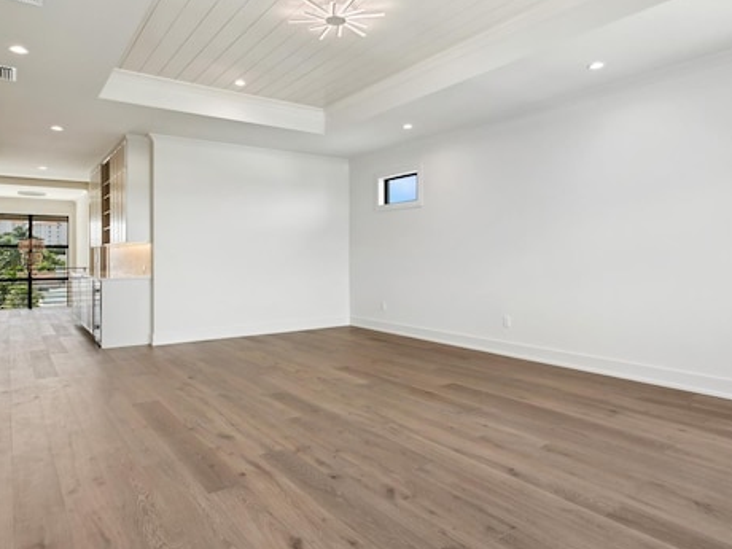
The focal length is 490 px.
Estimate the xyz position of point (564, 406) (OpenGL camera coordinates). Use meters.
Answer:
(1.46, -0.97, -3.70)

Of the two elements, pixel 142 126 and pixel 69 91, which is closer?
pixel 69 91

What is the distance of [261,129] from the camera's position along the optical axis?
5866 millimetres

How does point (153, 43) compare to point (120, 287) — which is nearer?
point (153, 43)

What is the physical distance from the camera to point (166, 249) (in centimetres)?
609

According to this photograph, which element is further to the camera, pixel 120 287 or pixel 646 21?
pixel 120 287

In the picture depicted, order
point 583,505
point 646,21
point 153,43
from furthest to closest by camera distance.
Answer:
point 153,43 > point 646,21 > point 583,505

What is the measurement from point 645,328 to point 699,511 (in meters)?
2.48

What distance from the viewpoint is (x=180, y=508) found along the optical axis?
2157mm

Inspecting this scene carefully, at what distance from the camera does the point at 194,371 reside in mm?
4681

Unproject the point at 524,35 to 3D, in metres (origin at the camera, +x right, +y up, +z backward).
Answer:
(1.23, 1.86, -3.77)

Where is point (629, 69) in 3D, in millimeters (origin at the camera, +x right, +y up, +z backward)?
(2214, 1735, -4124)

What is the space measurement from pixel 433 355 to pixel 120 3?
14.3 feet

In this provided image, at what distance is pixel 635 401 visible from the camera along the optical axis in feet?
12.6

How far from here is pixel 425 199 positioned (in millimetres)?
6526

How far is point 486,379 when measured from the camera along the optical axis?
4.50 metres

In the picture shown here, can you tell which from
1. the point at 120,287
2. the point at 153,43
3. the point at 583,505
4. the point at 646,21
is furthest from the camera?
the point at 120,287

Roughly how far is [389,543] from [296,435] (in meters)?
1.25

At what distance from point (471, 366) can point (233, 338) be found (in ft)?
10.7

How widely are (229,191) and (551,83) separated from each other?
167 inches

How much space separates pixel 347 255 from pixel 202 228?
243 cm

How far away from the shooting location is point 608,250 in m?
4.67

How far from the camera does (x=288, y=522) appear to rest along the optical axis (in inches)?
81.2
